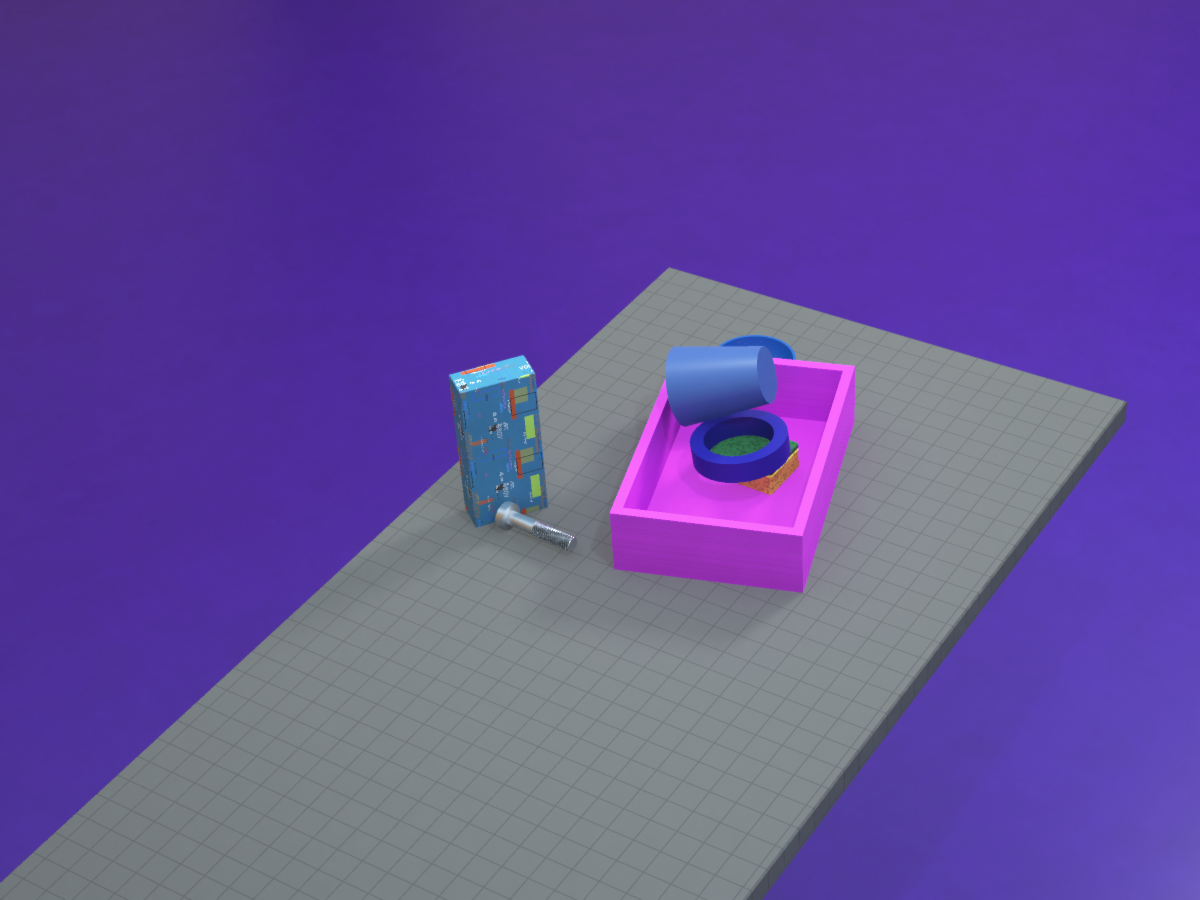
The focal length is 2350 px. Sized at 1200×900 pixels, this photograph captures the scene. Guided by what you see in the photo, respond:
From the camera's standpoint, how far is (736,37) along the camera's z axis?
4731 millimetres

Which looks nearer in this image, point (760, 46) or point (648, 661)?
point (648, 661)

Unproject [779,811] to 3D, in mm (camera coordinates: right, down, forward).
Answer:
(165, 332, 2160)

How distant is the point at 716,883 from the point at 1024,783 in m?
1.039

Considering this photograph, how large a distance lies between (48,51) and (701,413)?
9.137 ft

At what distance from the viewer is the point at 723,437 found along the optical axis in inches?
100.42

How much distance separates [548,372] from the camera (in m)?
3.836

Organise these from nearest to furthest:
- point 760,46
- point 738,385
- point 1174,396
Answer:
point 738,385 → point 1174,396 → point 760,46

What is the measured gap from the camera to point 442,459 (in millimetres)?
3665

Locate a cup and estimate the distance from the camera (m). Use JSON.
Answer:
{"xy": [718, 381], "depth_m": 2.489}

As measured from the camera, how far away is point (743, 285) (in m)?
4.005

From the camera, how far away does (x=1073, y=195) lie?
4.171 meters

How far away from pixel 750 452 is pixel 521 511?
10.03 inches

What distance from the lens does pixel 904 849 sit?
2.955m

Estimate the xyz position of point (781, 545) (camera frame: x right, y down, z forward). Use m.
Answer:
(0.183, 0.096, 2.372)

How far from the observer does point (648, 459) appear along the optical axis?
2501 mm

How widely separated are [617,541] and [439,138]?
86.11 inches

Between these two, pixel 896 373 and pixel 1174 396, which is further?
pixel 1174 396
